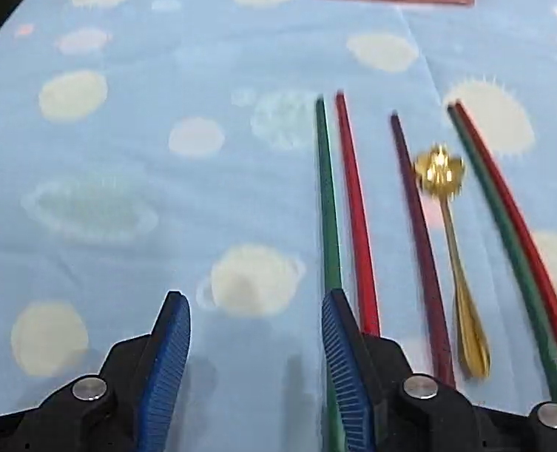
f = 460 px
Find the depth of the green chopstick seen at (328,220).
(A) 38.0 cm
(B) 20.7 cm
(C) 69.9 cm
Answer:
B
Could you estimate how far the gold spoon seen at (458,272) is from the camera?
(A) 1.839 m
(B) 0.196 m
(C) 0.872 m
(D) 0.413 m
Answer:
B
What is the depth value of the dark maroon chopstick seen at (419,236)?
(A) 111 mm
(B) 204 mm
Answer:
B
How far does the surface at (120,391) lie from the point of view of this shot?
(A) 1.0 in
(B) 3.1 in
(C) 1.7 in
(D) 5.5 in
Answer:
B
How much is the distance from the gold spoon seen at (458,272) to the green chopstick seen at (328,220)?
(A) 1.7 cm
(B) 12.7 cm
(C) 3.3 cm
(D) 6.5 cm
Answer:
D
